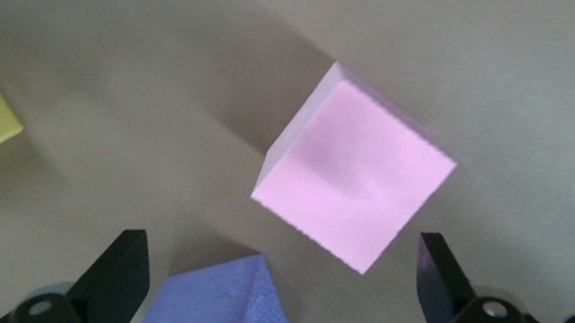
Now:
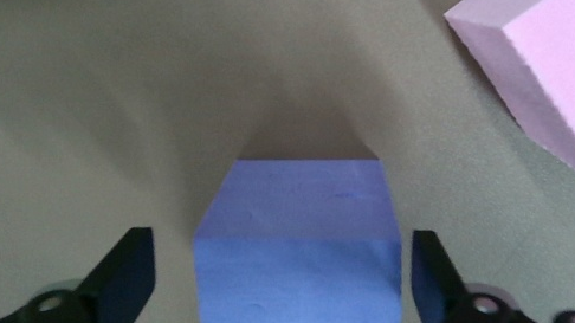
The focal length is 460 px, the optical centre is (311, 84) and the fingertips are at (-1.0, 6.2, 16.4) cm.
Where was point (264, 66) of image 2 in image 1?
[164, 214]
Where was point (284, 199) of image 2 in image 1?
[186, 307]
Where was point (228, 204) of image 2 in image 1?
[151, 319]
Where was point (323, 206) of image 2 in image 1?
[206, 310]
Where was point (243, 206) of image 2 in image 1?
[159, 319]
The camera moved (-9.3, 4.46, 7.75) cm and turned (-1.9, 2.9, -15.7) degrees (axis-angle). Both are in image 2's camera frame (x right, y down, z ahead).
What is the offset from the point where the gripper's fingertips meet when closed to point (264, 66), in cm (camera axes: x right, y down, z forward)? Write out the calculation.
Same point in image 1: (164, 214)
Lens distortion: small
Without the rotation = (164, 214) rotated by (1.9, -2.9, 15.7) degrees = (111, 152)
Parallax in x = 111 - 264 = -153 px
Pixels from centre = 111 - 311 = -200 px
Depth = (focal length * move right - pixels from centre * move ahead) / parallax = (460 * (-9.3) - (-200) * 7.75) / (-153) = (-4278 - (-1550)) / (-153) = -2728 / (-153) = 17.8 cm
Right of the camera = (x - centre x) * depth / focal length = (264 - 311) * 17.8 / 460 = -1.8 cm
Down from the camera = (y - centre y) * depth / focal length = (66 - 84) * 17.8 / 460 = -0.7 cm
From the fingertips = (right, down, depth) - fingertips = (-1.8, -0.7, 17.8) - (-1.0, 6.2, 16.4) = (-0.8, -6.9, 1.4) cm
Would closing now pinch that exact spot? no
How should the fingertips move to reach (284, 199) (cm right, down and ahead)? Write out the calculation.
Same point in image 1: (186, 307)
Lens distortion: small
Without the rotation = (186, 307) rotated by (1.9, -2.9, 15.7) degrees = (109, 247)
Parallax in x = 109 - 284 = -175 px
Pixels from centre = 109 - 311 = -202 px
Depth = (focal length * move right - pixels from centre * move ahead) / parallax = (460 * (-9.3) - (-202) * 7.75) / (-175) = (-4278 - (-1565.5)) / (-175) = -2712.5 / (-175) = 15.5 cm
Right of the camera = (x - centre x) * depth / focal length = (284 - 311) * 15.5 / 460 = -0.9 cm
Down from the camera = (y - centre y) * depth / focal length = (199 - 84) * 15.5 / 460 = 3.9 cm
From the fingertips = (right, down, depth) - fingertips = (-0.9, 3.9, 15.5) - (-1.0, 6.2, 16.4) = (0.1, -2.3, -0.9) cm
Would closing now pinch that exact spot? no
